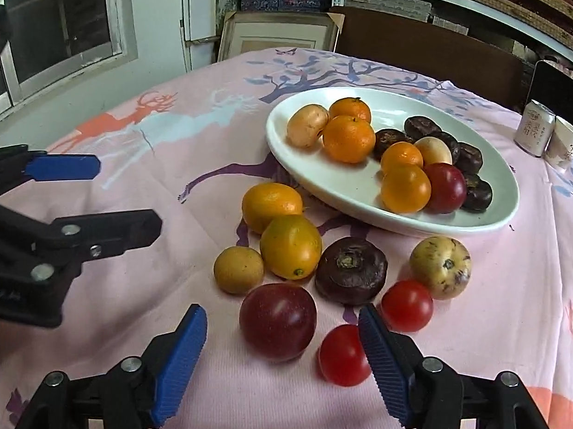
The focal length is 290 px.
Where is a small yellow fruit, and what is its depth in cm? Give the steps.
Location: (238, 269)
Edge pixels: (216, 285), (259, 254)
Apparent span = √((259 − 216)² + (285 − 254)²) = 53 px
True span ≈ 3.0 cm
Depth = focal length × true span ÷ apparent span = 290 × 3.0 ÷ 53 = 16.4 cm
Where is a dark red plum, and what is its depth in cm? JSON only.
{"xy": [277, 320], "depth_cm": 12.2}
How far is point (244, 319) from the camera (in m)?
0.13
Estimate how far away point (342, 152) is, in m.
0.23
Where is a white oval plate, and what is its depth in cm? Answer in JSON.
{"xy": [494, 179], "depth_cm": 22.8}
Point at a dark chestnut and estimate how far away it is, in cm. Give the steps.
Location: (350, 270)
Edge pixels: (319, 262), (385, 281)
Apparent span = √((385 − 319)² + (281 − 262)²) = 69 px
True span ≈ 4.0 cm
Depth = focal length × true span ÷ apparent span = 290 × 4.0 ÷ 69 = 16.8 cm
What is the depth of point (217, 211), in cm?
21.4
